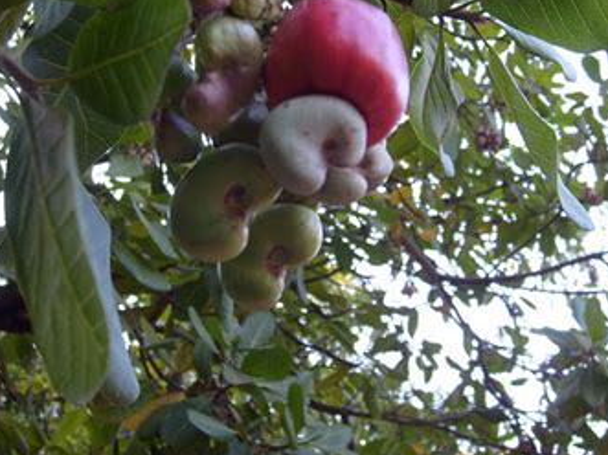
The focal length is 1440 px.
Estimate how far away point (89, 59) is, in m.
0.48
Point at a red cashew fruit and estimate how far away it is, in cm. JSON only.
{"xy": [340, 59], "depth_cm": 46.2}
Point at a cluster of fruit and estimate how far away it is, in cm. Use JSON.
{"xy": [274, 120], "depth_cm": 45.5}
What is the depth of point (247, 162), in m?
0.48
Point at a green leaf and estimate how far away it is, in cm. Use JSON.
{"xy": [56, 252], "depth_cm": 43.6}
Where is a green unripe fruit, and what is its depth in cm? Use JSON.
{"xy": [221, 202], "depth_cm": 48.4}
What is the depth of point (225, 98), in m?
0.47
